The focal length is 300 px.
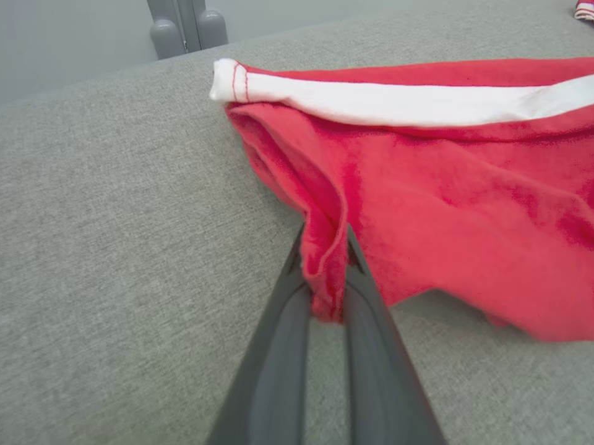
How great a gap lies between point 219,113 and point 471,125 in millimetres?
135

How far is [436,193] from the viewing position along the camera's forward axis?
136 mm

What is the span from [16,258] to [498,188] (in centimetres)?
21.1

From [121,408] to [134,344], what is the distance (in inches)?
0.79

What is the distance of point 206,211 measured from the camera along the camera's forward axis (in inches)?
5.42

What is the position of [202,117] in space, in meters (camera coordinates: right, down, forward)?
(-0.052, -0.059, 0.168)

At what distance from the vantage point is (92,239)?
12.9 cm

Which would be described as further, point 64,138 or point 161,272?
point 64,138

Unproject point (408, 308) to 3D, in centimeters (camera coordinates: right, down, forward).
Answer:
(4.6, 3.5, 12.2)

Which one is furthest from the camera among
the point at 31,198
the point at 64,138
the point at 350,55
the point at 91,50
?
the point at 91,50

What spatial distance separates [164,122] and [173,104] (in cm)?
1.5

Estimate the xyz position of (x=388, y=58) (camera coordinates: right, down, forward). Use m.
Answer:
(0.067, -0.120, 0.210)

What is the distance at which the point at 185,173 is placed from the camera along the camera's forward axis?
147 mm

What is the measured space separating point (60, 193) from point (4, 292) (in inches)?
1.82

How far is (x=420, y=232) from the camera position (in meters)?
0.119

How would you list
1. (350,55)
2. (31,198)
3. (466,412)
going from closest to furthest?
(466,412) < (31,198) < (350,55)

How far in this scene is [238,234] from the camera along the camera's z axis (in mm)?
133

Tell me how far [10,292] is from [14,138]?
9.0cm

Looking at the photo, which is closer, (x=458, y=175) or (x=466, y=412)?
(x=466, y=412)

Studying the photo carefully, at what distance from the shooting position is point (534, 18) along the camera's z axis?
273mm

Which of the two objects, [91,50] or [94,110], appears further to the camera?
[91,50]

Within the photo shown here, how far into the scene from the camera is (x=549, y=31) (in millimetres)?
258

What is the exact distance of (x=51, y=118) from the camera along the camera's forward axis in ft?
0.543
